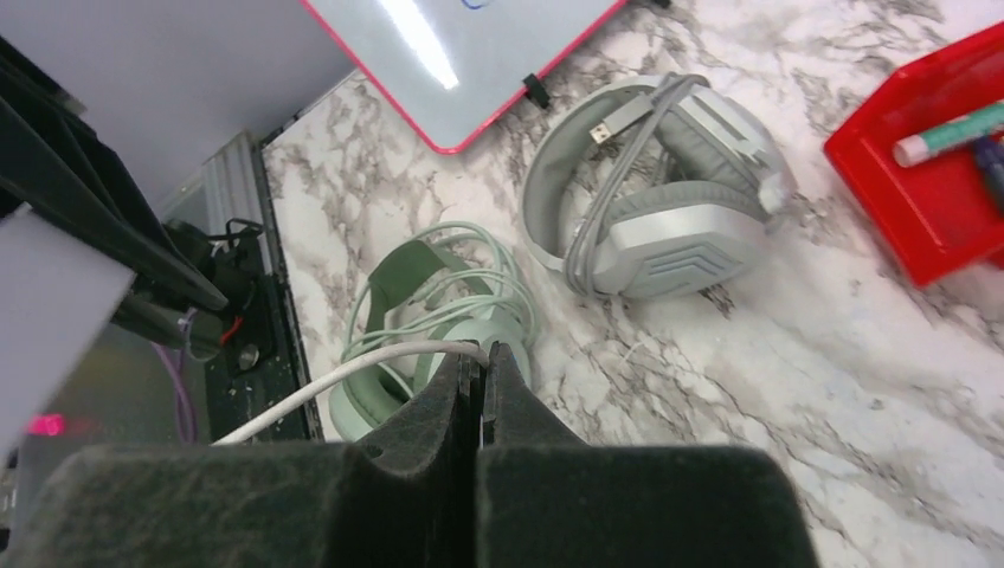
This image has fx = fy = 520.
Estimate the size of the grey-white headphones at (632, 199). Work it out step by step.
Physical span ≈ 18.6 cm
Endpoints: (531, 250), (768, 131)
Apparent span = sqrt((768 - 531)^2 + (250 - 131)^2) = 265 px
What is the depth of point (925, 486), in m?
0.30
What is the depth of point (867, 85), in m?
0.39
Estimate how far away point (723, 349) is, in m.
0.37
